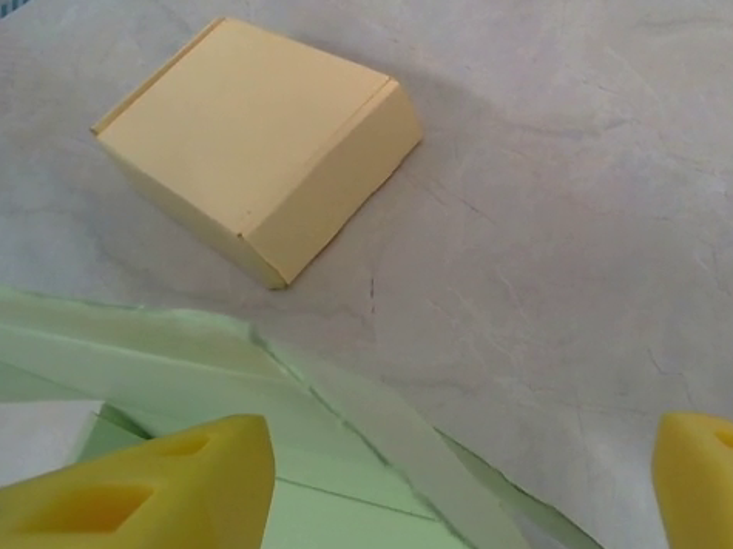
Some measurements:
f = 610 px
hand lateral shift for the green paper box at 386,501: 2.5 centimetres left.
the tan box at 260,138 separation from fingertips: 22.6 centimetres.
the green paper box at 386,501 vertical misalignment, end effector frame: 11.2 centimetres down.
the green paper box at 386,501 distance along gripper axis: 7.9 centimetres.
